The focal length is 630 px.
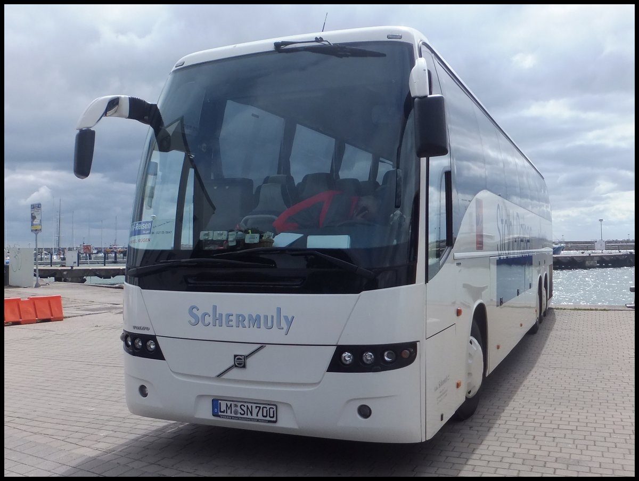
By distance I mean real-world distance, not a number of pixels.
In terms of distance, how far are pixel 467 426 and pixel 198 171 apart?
3604 mm

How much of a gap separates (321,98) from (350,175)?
2.38 ft

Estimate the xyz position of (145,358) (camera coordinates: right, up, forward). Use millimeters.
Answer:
(-1417, -956, 5141)

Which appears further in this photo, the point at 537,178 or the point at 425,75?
the point at 537,178

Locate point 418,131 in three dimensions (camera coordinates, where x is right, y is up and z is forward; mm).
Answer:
(694, 759, 4422)

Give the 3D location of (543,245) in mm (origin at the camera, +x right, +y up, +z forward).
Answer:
(4805, -114, 13578)

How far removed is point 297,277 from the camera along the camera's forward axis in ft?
15.0

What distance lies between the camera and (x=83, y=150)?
5.25 metres

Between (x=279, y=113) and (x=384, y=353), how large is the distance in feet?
6.77

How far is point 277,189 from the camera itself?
4.84 metres

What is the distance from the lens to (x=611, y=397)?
7621 mm

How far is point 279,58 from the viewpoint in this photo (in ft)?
17.1

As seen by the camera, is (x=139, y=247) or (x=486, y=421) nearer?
(x=139, y=247)

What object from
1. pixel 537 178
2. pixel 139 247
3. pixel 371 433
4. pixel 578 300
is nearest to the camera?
pixel 371 433

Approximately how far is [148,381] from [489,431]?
3256 mm

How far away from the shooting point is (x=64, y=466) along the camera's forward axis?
5.18 meters

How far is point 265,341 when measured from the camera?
4.64m

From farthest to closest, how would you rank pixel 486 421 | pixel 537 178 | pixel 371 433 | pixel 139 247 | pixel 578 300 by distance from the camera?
pixel 578 300, pixel 537 178, pixel 486 421, pixel 139 247, pixel 371 433

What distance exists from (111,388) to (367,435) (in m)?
5.07

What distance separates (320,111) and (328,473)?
9.18 ft

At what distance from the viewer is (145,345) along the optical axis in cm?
516

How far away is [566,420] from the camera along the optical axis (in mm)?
6523

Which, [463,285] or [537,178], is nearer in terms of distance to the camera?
[463,285]
